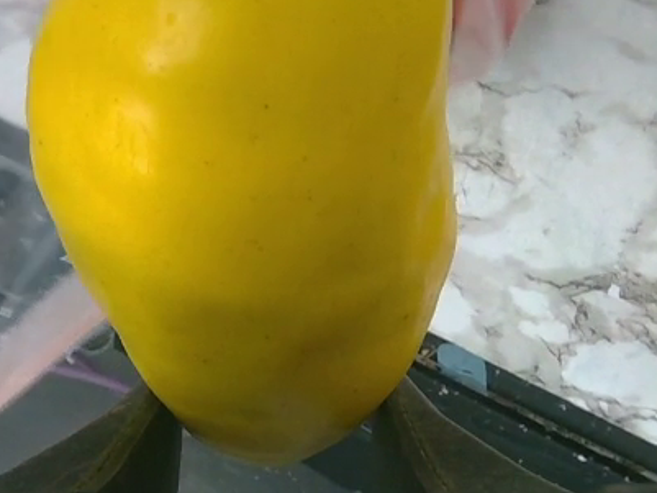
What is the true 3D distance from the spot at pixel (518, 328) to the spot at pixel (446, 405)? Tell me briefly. Somewhere around 2.9 inches.
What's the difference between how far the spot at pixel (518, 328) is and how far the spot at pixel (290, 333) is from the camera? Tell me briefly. 11.2 inches behind.
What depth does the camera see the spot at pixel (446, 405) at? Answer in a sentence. The depth is 16.0 inches.
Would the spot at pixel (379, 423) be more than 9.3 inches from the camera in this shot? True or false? False
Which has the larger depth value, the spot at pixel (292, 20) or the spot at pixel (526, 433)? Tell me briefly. The spot at pixel (526, 433).
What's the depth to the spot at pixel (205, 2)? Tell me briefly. Looks like 2.5 inches.
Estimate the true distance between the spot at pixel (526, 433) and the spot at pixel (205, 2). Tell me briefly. Best guess: 3.2 inches.
